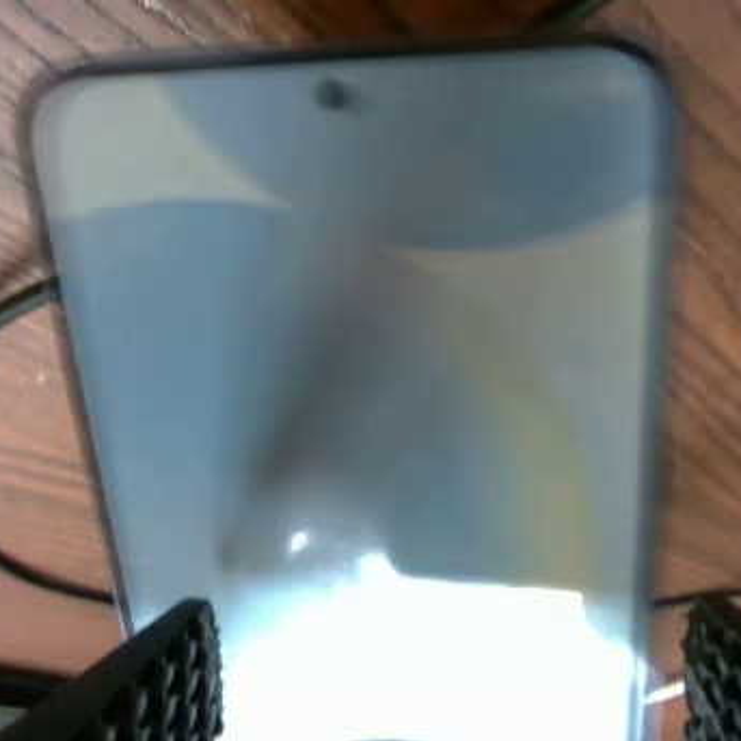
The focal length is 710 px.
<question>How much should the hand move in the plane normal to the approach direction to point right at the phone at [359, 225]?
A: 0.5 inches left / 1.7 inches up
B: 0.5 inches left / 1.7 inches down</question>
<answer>A</answer>
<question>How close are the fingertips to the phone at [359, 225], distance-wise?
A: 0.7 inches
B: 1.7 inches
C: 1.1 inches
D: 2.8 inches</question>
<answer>D</answer>
